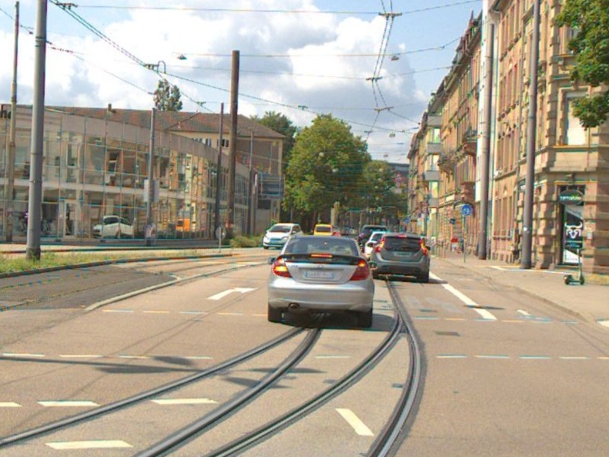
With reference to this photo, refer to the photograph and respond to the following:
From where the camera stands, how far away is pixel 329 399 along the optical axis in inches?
435

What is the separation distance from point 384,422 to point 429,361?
4996 mm

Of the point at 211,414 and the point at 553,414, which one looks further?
the point at 553,414

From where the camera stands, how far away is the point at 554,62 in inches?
2090

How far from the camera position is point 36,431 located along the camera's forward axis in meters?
8.81

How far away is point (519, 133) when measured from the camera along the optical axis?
63671mm

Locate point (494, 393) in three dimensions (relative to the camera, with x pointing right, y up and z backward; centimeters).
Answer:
(177, -148, -1201)

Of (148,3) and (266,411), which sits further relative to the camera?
(148,3)

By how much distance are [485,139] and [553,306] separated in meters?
47.1

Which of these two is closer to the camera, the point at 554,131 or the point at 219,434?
the point at 219,434

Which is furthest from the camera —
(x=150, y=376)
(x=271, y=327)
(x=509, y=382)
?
(x=271, y=327)

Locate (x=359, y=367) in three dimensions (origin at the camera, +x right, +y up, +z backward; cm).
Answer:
(58, -143, -1366)

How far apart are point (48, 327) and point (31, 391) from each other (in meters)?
5.76

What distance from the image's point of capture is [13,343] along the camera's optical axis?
14.1m

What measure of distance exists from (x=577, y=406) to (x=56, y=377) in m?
4.73

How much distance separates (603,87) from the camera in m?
44.1

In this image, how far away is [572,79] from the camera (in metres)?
52.3

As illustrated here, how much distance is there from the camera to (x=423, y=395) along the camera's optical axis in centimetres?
1161

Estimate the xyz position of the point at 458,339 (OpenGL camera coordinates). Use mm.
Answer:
(2108, -1467, -17585)

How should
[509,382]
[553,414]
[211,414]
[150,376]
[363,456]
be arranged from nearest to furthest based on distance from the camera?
[363,456] → [211,414] → [553,414] → [150,376] → [509,382]

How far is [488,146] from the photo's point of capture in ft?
255

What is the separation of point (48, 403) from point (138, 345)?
4.98 metres

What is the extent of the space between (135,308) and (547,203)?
117 feet
